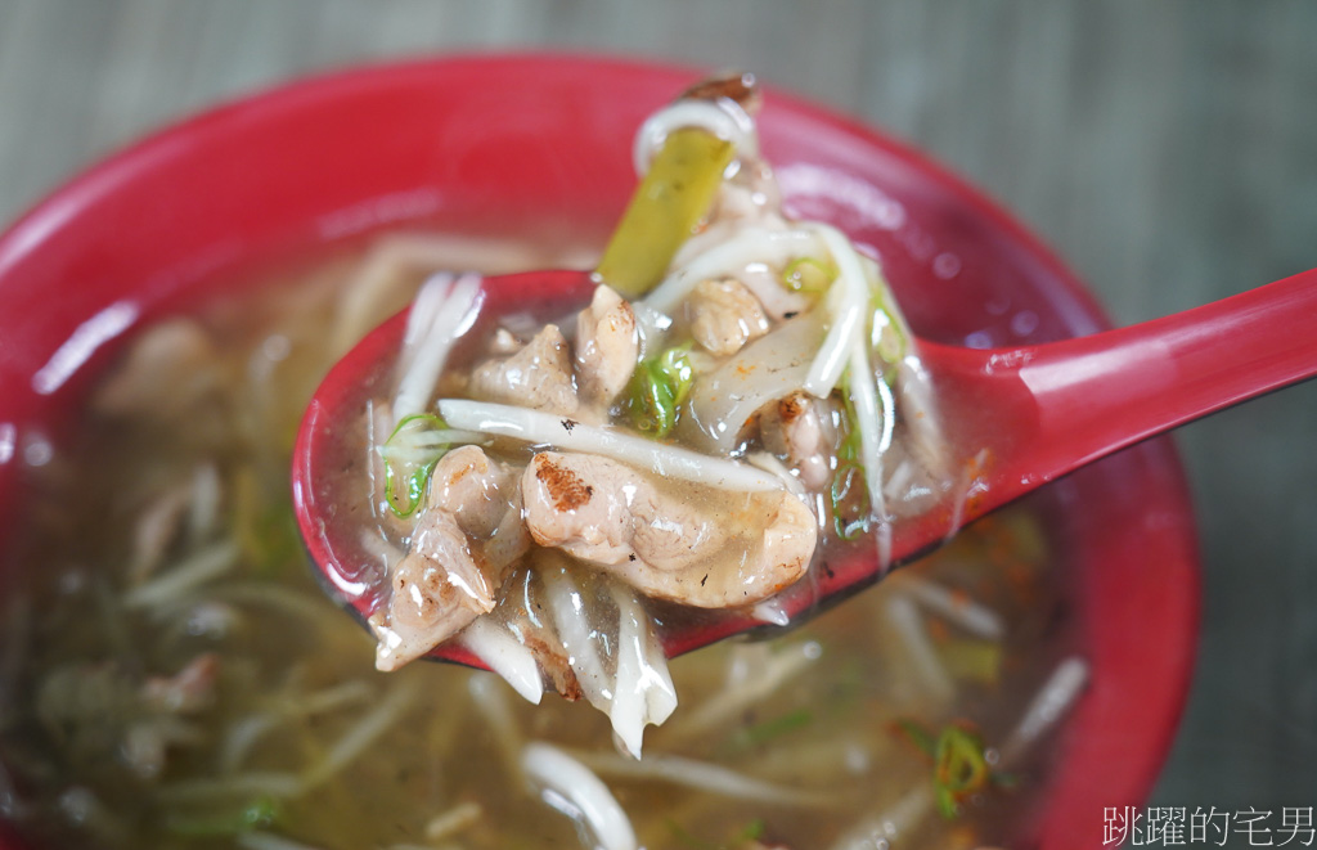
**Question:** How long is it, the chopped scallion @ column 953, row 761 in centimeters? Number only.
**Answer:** 1.4

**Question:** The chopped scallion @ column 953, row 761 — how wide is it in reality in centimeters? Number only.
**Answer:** 0.8

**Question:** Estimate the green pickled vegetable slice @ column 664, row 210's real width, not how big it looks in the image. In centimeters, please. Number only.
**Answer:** 0.8

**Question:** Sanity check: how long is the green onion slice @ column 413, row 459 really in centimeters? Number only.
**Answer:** 1.1

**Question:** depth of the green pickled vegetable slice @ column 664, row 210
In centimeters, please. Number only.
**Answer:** 15.3

